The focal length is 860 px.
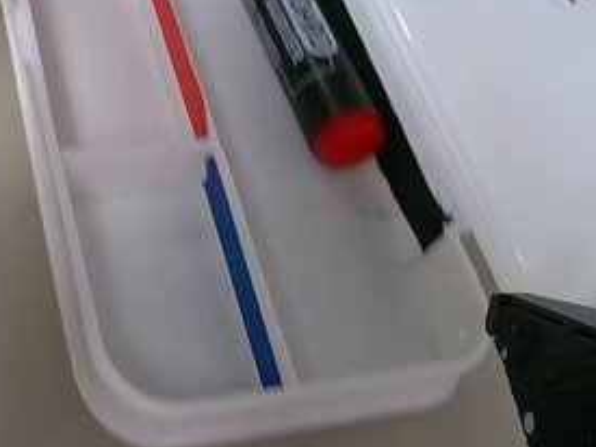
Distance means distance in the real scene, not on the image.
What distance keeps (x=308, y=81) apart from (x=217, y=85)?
2.7cm

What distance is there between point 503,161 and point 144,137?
0.083 meters

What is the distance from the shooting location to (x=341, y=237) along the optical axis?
206mm

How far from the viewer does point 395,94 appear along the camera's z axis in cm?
21.8

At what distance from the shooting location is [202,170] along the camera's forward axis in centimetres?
20.0

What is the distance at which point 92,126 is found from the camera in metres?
0.206

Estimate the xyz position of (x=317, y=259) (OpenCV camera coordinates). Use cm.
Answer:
(0.4, 0.8, 20.1)

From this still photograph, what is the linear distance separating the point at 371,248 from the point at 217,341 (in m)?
0.046

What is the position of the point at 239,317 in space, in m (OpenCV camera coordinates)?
(-0.013, 0.020, 0.186)

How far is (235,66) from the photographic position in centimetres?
22.7

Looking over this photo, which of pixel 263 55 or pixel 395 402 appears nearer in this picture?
pixel 395 402

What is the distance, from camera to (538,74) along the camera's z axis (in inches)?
7.83

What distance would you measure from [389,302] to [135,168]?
6.5cm

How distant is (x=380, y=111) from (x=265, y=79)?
0.033 m

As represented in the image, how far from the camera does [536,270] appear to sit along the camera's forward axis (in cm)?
19.3

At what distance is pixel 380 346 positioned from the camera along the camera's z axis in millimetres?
193

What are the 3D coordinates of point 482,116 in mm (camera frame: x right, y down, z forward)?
(41, -24, 207)

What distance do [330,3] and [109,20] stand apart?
0.058 meters

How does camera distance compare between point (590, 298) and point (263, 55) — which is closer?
point (590, 298)

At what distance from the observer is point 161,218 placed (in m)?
0.196
